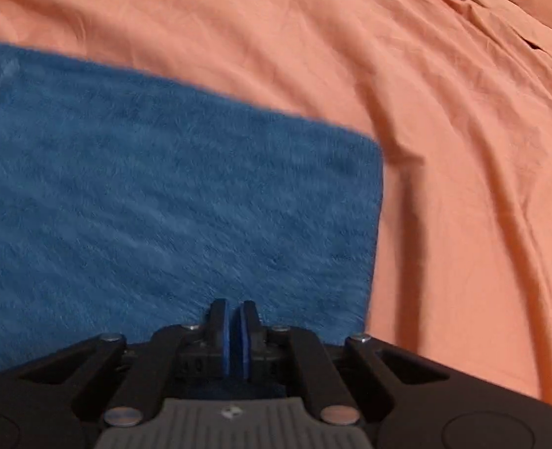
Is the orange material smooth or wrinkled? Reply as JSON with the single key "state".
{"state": "wrinkled"}
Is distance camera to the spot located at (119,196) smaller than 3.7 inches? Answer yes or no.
no
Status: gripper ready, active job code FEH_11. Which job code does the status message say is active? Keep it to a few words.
FEH_11
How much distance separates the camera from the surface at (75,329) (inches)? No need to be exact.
5
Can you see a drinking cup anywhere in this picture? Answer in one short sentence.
No, there is no drinking cup in view.
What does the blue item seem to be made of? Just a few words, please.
Soft, fuzzy fabric
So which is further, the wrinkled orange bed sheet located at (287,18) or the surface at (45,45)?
wrinkled orange bed sheet located at (287,18)
